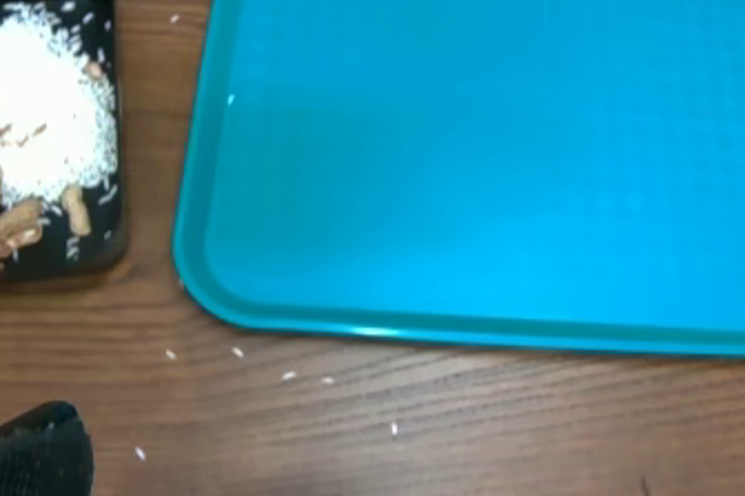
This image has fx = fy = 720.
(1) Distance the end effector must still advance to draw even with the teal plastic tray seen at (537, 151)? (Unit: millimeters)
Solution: For the fingertips to be even with the teal plastic tray seen at (537, 151), the arm must advance 316 millimeters.
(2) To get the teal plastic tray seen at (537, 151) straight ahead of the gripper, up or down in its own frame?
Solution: To aim directly at the teal plastic tray seen at (537, 151), the end effector must shift, in its own frame, down.
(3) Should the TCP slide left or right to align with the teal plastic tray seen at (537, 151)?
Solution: Aligning the TCP with the teal plastic tray seen at (537, 151) requires a shift to the right.
